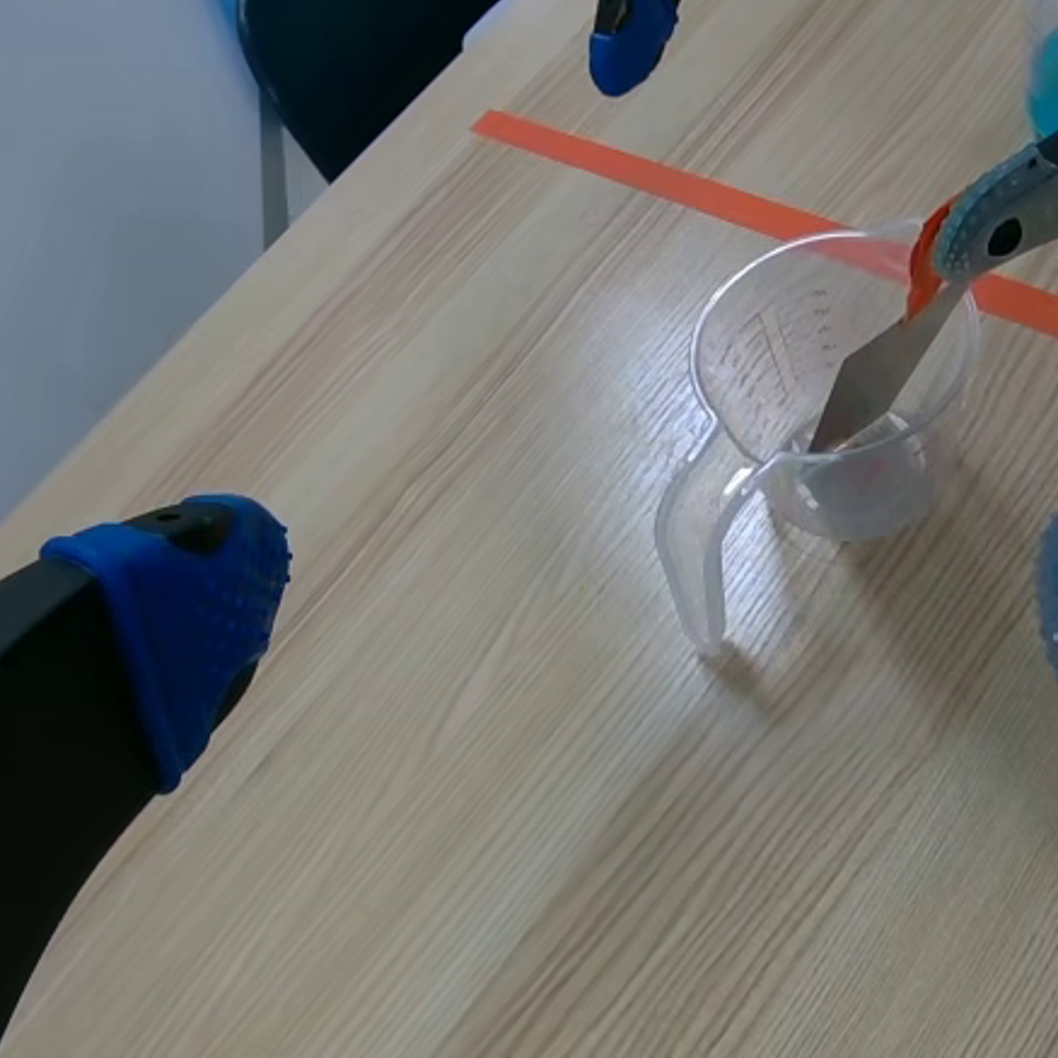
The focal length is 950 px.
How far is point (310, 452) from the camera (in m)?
0.484
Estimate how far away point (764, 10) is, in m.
0.544
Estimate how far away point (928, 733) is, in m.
0.324
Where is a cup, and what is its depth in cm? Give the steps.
Pixel: (776, 334)
Edge pixels: (716, 293), (876, 537)
Size in pixels = sqrt((876 - 716)**2 + (537 - 293)**2) = 292 px
Physical size ~ 11.2 cm
Distance = focal length * physical size / size in pixels = 950 * 11.2 / 292 = 36.4 cm
